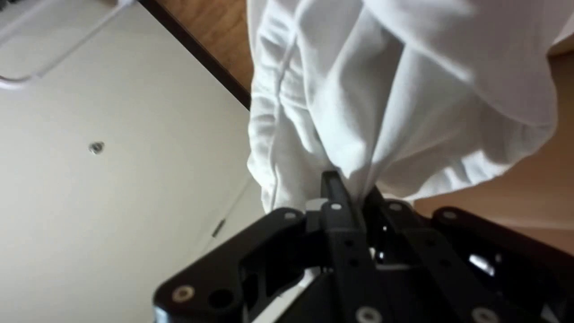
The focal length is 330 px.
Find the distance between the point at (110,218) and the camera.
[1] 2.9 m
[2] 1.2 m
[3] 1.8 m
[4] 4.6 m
3
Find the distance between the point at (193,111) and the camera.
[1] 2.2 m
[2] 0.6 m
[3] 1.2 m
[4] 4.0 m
1
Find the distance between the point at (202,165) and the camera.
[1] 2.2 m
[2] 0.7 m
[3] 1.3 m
1
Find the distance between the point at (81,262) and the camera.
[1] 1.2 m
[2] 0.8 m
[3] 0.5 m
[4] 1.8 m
4
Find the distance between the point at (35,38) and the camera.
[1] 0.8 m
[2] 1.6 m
2
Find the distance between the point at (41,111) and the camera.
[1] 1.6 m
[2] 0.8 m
1
